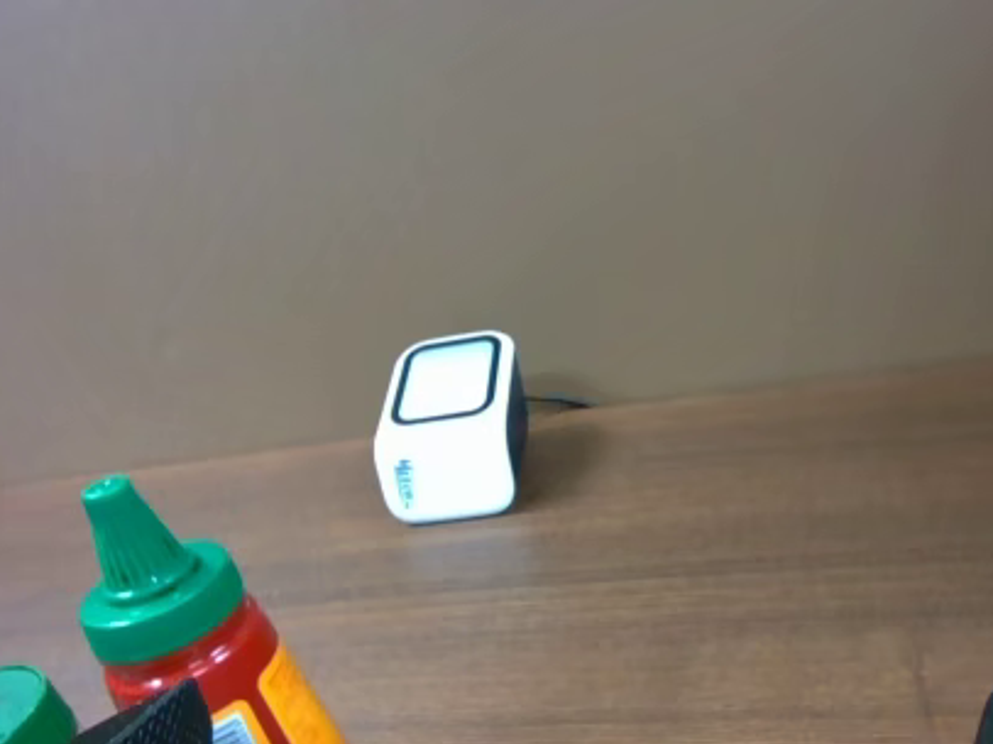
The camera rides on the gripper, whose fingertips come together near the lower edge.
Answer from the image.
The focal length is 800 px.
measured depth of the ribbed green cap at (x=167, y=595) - 20.5 centimetres
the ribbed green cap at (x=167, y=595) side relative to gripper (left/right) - left
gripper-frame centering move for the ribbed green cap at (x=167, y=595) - left 11.1 centimetres and down 5.1 centimetres
